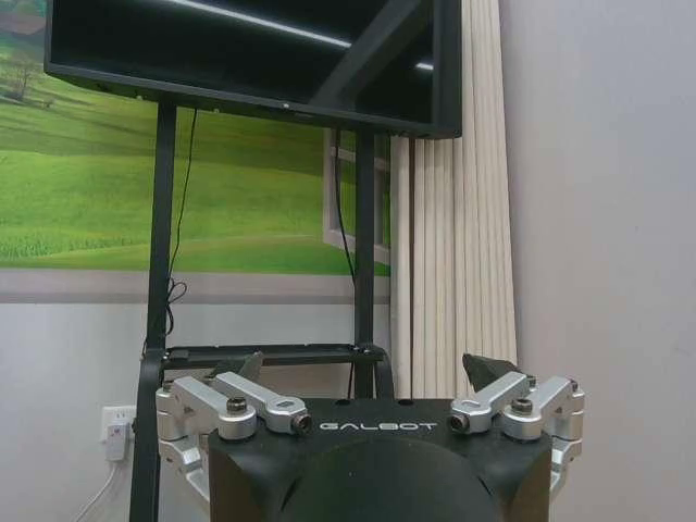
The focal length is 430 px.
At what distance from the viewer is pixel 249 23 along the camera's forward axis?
96.1 cm

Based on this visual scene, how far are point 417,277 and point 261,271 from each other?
0.43 metres

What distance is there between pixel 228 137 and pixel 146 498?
884mm

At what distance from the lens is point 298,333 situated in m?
1.20

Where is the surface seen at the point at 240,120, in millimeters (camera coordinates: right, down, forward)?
(-287, -401, 1183)

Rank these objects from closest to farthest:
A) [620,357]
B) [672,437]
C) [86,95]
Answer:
[672,437] → [620,357] → [86,95]

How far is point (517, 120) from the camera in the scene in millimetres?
1278

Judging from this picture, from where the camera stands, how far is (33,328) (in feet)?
3.33

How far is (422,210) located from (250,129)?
1.745 ft

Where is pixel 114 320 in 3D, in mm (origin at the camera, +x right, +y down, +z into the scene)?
(-578, 143, 1067)

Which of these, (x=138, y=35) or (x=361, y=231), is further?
(x=361, y=231)

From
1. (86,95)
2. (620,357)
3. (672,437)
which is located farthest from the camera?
(86,95)

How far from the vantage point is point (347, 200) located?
1.26m

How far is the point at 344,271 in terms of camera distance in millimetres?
1247

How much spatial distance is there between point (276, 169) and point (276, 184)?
0.144 ft

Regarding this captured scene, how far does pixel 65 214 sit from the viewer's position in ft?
3.44

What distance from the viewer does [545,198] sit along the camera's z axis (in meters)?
1.18

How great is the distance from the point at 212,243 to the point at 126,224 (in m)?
0.22

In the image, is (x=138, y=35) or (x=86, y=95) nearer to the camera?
(x=138, y=35)

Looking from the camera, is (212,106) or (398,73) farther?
(398,73)

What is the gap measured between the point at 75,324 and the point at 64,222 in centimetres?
25.6

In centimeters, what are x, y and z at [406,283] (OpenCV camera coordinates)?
(17.1, 5.3, 116.6)

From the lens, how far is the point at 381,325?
1.26 meters
